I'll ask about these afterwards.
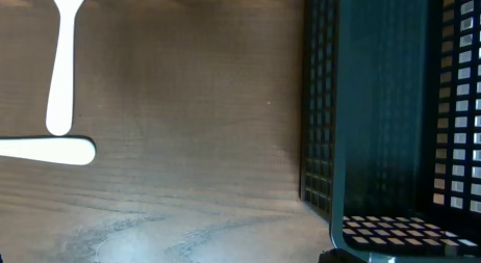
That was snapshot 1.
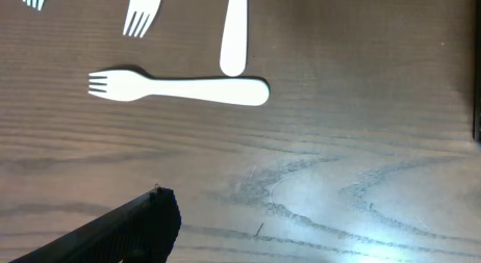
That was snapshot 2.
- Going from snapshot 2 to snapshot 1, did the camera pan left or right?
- Right.
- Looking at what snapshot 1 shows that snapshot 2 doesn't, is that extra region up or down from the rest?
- Up.
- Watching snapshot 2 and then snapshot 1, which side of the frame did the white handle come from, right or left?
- Right.
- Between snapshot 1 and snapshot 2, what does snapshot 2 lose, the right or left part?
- Right.
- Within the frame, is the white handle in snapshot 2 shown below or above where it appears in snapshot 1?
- Above.
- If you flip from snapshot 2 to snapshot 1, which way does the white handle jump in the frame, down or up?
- Down.
